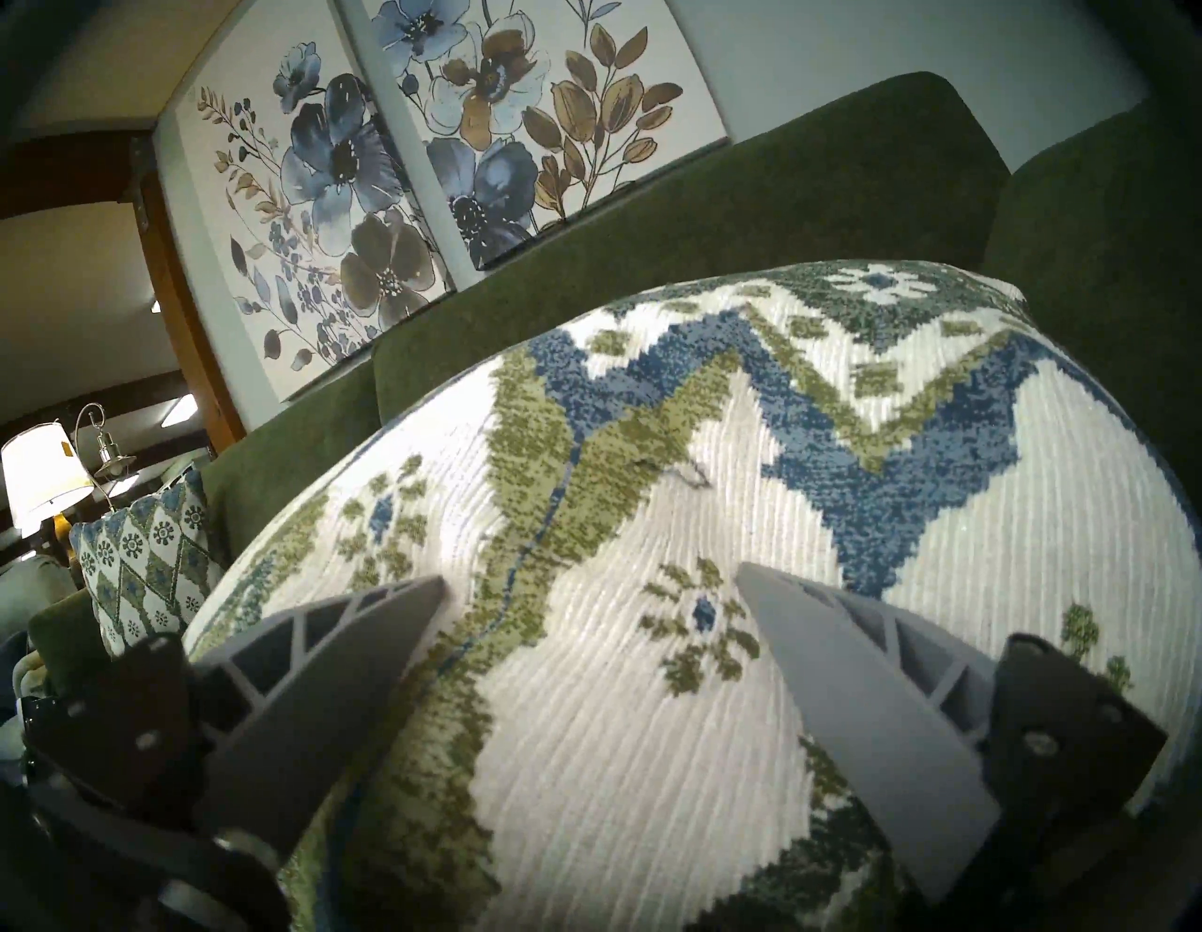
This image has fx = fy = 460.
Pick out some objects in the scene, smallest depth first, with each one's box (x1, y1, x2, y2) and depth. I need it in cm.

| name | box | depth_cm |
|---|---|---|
| floral canvas painting | [363, 0, 725, 269] | 87.9 |
| floral canvas painting | [177, 0, 450, 398] | 116.0 |

